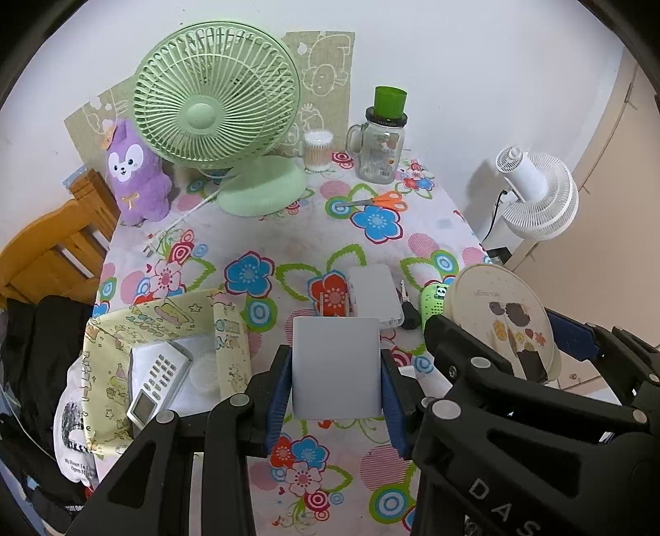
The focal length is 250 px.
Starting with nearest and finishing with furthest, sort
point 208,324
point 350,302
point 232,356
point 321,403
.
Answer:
1. point 321,403
2. point 232,356
3. point 208,324
4. point 350,302

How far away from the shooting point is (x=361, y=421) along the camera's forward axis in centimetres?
25.9

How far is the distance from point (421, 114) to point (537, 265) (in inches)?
42.78

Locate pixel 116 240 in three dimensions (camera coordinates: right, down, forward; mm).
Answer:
(-453, -99, 381)

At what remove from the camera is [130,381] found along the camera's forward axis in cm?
24.7

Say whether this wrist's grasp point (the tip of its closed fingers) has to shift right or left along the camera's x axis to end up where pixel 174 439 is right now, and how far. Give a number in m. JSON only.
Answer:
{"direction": "left", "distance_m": 0.045}

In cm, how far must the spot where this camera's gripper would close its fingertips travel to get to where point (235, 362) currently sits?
12.9

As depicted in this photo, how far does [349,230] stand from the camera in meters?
0.393

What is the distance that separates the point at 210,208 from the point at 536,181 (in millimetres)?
790

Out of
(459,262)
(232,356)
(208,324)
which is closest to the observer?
(232,356)

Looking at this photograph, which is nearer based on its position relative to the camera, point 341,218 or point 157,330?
point 157,330

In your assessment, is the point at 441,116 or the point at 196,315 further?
the point at 441,116

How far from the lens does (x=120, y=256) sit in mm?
361

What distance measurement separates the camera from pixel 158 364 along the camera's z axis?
0.248 meters

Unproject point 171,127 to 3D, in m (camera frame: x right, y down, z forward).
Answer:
(-0.183, -0.183, 0.202)

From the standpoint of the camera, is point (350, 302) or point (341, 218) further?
point (341, 218)

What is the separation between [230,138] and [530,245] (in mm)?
1423

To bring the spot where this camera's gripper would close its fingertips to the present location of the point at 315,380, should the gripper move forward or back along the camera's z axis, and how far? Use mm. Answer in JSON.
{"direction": "back", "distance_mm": 31}

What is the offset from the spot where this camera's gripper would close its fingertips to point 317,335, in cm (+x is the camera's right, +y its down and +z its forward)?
(-0.6, -1.5, -2.5)

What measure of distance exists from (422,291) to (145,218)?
0.522 m

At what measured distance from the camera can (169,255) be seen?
0.364 m

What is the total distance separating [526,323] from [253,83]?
30.1 cm

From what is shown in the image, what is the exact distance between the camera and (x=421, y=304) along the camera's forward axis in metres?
0.324

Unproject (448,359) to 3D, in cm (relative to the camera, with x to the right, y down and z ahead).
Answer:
(4.3, 2.6, 8.5)

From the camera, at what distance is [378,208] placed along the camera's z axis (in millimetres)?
424

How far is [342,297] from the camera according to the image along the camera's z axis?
33.5cm

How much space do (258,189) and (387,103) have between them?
0.265 m
